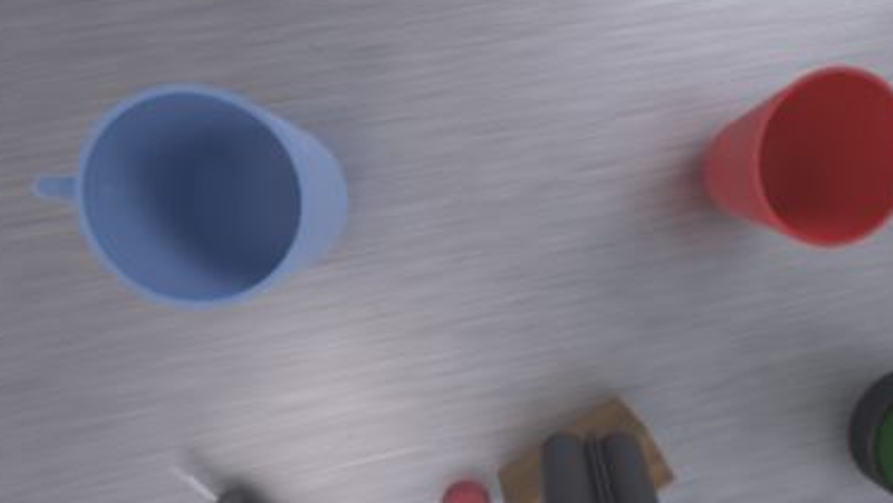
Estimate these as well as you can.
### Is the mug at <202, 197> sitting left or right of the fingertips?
Looks like left.

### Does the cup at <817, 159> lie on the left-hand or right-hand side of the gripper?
From what I can see, right.

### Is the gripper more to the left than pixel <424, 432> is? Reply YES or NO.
NO

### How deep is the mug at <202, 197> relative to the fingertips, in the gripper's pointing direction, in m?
Approx. 0.202 m.

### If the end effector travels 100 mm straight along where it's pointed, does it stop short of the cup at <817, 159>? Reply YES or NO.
YES

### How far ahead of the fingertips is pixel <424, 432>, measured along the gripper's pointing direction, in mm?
Approximately 178 mm.

